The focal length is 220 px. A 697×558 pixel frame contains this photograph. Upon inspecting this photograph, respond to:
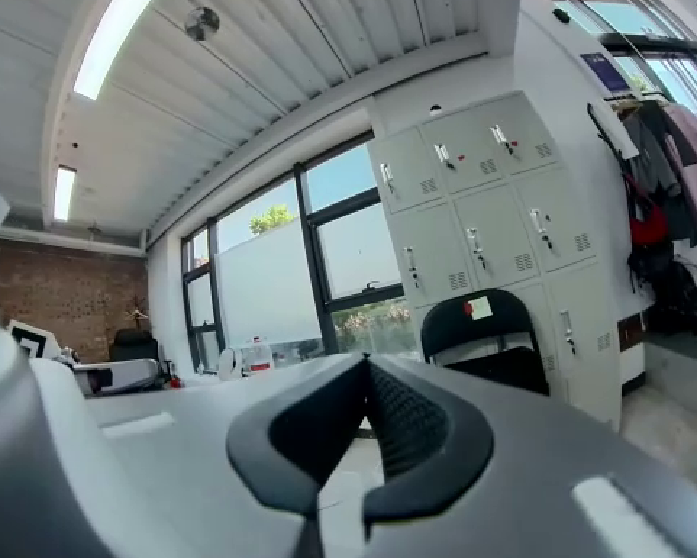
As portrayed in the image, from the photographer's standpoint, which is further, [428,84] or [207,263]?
[207,263]

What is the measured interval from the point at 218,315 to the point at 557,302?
3.183 meters

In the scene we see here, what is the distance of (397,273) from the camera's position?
1689 millimetres

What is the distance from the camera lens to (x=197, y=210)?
2508 mm

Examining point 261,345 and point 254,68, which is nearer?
point 254,68

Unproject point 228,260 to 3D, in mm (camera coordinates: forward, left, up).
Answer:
(2609, 1530, 208)

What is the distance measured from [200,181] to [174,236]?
4.145 feet

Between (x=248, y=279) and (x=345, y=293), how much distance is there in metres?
1.237

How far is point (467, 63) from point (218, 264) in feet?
11.477

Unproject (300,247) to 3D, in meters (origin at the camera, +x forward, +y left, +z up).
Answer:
(2.071, 0.464, 0.301)

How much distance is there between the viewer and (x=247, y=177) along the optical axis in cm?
212.4

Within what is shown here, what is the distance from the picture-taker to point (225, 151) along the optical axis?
199.4 centimetres

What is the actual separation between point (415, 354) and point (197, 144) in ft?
9.400

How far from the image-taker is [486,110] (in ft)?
2.405

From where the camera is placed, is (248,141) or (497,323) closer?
(497,323)

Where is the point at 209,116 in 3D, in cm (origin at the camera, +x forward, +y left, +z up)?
(149.6, 131.8, 142.1)

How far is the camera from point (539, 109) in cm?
88.6

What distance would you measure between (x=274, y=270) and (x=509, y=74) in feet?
9.033

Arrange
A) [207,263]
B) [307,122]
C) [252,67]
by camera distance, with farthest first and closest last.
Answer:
[207,263] > [307,122] > [252,67]

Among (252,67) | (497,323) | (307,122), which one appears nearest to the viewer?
(497,323)

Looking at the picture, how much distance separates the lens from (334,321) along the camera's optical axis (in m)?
1.957

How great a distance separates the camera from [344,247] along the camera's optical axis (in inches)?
74.69

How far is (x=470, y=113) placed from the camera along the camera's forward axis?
768 millimetres
